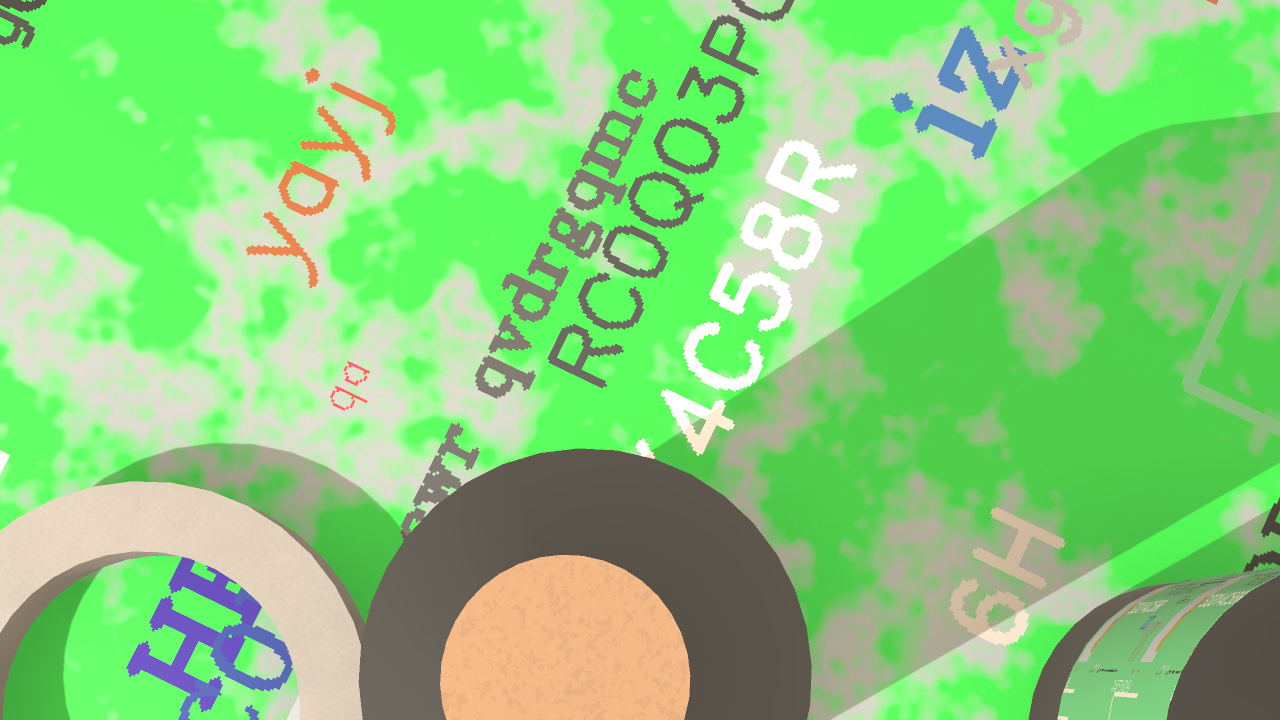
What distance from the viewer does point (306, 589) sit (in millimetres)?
563

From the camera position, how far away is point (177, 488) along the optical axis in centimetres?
56.6

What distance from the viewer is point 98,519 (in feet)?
1.855

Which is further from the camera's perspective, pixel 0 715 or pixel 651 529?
pixel 0 715

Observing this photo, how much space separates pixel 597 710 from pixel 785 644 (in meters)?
0.109

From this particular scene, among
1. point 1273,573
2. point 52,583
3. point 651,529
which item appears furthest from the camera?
point 52,583

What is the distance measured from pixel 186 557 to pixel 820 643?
15.5 cm

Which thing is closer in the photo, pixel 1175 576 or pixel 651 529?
pixel 651 529

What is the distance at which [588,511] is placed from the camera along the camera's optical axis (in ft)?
1.231

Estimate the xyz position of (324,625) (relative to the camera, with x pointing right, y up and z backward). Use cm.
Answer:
(-7.4, -6.2, -56.2)

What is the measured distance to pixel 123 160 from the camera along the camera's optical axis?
60.1 cm

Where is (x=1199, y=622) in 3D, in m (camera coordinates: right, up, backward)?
(0.105, -0.049, -0.450)

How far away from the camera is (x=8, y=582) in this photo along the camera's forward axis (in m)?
0.563

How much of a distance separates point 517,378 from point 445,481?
31mm

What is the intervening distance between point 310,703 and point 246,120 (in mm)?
149

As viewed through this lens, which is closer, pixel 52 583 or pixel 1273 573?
pixel 1273 573

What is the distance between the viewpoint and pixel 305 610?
0.563 m

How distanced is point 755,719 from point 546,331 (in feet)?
0.758

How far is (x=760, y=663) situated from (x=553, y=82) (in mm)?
257

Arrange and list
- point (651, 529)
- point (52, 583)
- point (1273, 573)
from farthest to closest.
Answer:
point (52, 583) → point (1273, 573) → point (651, 529)

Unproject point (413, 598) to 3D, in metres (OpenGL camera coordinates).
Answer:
(-0.036, -0.038, -0.383)

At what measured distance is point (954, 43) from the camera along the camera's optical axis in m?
0.605

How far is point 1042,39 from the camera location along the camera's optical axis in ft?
1.984
